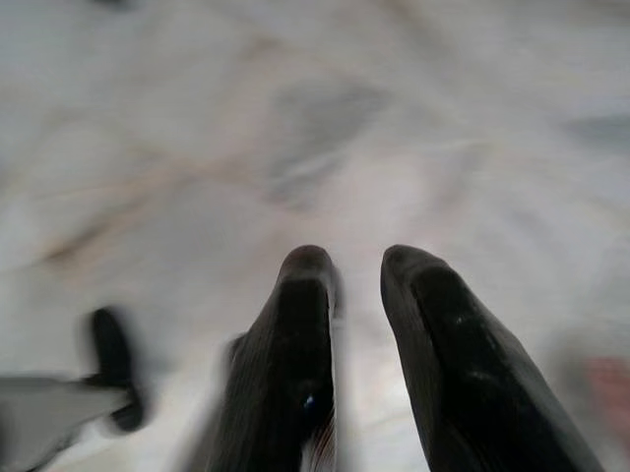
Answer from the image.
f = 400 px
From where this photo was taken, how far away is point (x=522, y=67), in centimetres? Looks like 72.2 cm.
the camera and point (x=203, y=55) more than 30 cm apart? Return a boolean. True
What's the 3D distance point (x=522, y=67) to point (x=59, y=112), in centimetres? 87.2 cm or so.
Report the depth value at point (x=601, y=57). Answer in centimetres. That's 72.1 cm.
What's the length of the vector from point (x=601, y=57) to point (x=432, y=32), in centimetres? That's roughly 31.0 cm.
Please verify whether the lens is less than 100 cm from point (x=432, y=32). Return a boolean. True
